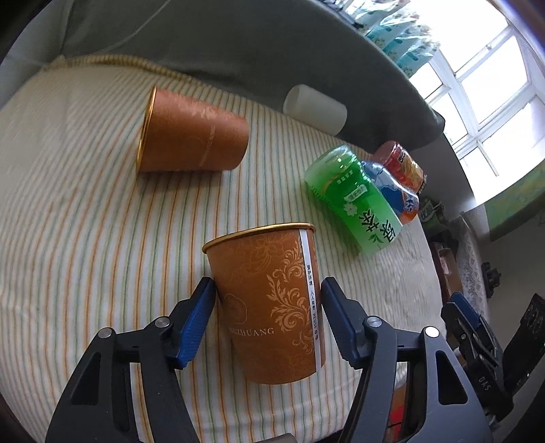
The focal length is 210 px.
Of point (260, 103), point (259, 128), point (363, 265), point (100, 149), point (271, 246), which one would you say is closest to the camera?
point (271, 246)

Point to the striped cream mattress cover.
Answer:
(68,211)

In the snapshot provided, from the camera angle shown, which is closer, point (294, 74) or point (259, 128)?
point (259, 128)

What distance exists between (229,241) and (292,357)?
68 millimetres

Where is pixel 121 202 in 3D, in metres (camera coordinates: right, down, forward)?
(-0.116, -0.019, 0.135)

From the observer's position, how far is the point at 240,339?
100 mm

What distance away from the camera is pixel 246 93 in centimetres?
30.3

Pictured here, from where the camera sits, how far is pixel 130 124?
16.5 cm

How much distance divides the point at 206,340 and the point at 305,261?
89mm

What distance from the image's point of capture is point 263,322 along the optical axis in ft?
0.31

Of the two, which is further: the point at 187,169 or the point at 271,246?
the point at 187,169

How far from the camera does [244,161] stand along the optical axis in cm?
21.7

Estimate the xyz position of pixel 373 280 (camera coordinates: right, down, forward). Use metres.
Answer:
(0.132, 0.067, 0.234)

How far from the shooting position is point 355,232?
0.21m

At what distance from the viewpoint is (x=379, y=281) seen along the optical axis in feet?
0.78

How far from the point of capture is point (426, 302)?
0.28 m

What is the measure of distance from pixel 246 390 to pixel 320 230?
0.17 meters

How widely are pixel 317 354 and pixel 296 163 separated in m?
0.22
